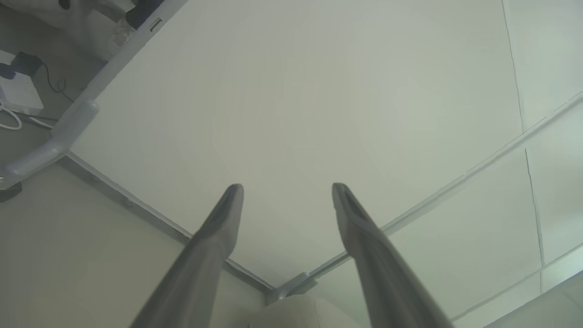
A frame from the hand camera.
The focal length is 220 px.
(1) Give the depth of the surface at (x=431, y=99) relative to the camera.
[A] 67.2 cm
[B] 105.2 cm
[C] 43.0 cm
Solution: A
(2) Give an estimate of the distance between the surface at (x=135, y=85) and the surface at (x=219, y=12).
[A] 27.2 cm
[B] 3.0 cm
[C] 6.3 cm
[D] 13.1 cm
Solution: A
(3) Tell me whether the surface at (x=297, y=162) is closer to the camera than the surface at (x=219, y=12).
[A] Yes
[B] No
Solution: B
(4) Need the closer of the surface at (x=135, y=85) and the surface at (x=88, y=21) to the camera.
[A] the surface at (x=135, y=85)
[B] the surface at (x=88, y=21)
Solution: A
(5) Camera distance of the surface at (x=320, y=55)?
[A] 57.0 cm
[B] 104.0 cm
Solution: A
